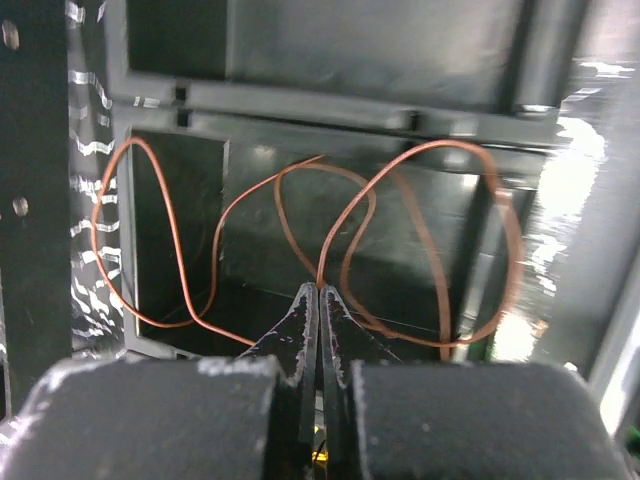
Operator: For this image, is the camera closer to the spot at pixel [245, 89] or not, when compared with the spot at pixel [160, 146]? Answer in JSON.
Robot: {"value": true}
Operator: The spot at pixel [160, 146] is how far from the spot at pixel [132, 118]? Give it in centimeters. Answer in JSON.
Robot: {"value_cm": 2.2}
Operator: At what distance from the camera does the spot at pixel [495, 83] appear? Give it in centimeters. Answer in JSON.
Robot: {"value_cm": 18.5}
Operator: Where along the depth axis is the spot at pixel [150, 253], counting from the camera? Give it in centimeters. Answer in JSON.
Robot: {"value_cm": 18.8}
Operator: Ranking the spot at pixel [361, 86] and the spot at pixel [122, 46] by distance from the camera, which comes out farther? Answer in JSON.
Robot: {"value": "spot at pixel [361, 86]"}
